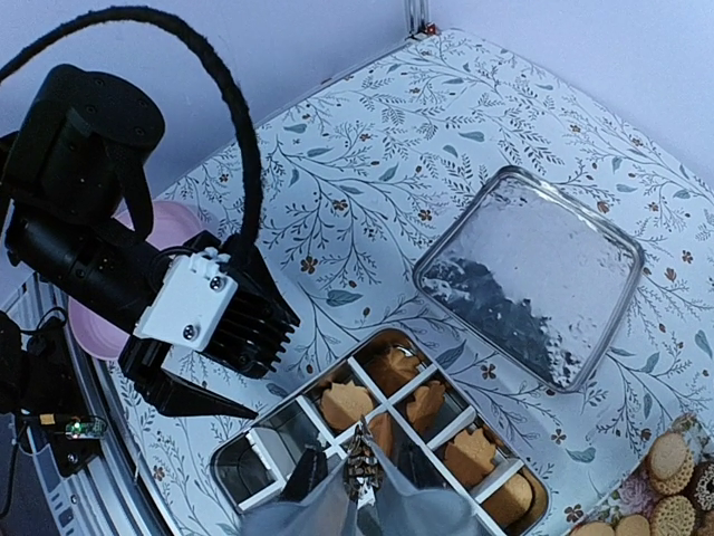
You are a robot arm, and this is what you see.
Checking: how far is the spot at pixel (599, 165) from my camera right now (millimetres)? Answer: ~381 millimetres.
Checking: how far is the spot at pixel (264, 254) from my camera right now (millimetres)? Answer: ~384 millimetres.
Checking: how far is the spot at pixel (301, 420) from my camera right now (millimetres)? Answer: ~281 millimetres.
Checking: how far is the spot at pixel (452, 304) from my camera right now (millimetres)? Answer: ~327 millimetres.
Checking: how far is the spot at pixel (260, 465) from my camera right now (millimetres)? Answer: ~266 millimetres.
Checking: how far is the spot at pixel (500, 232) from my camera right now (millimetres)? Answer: ~353 millimetres.
